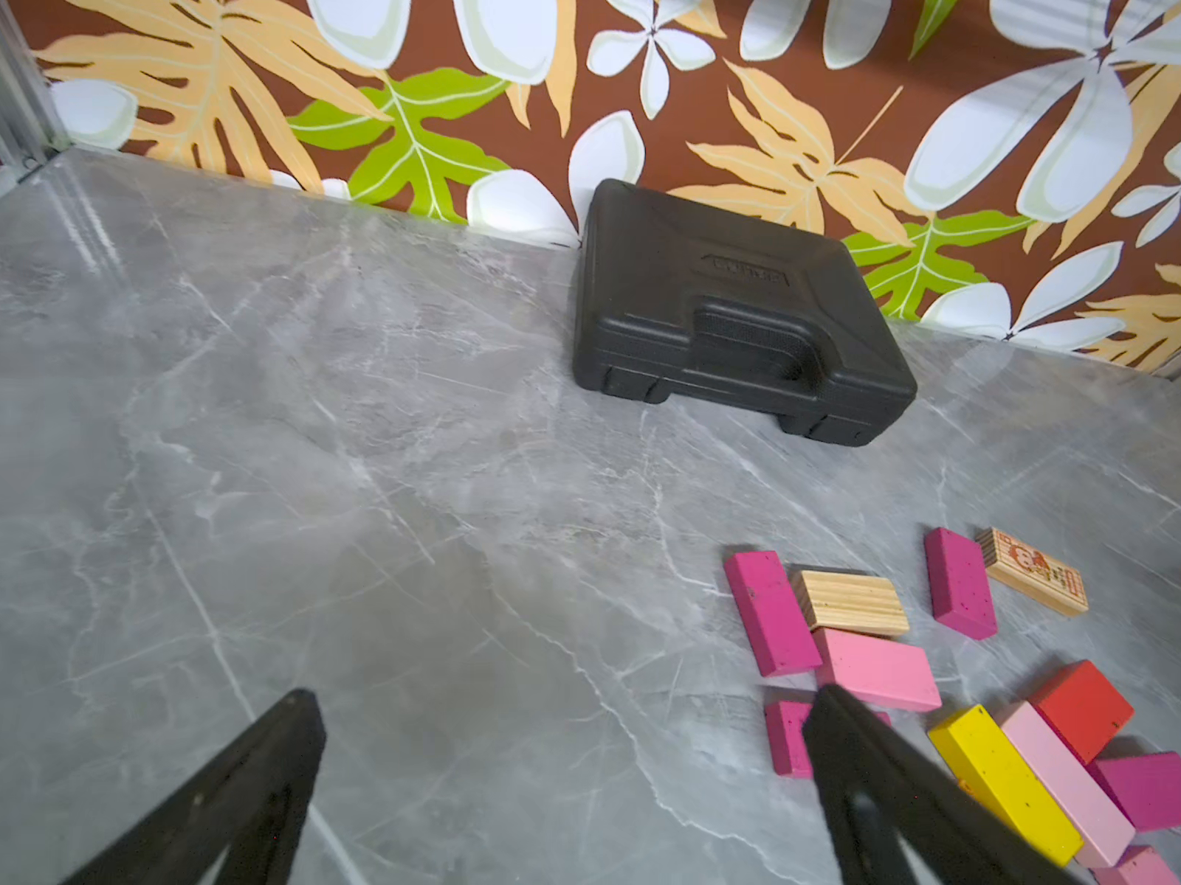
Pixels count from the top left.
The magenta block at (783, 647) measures 1.3 inches across.
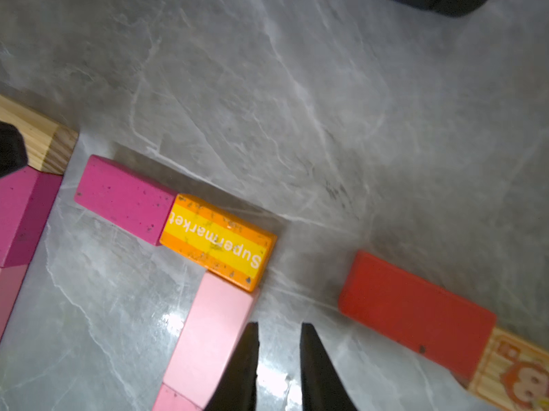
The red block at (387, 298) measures 1.1 inches across.
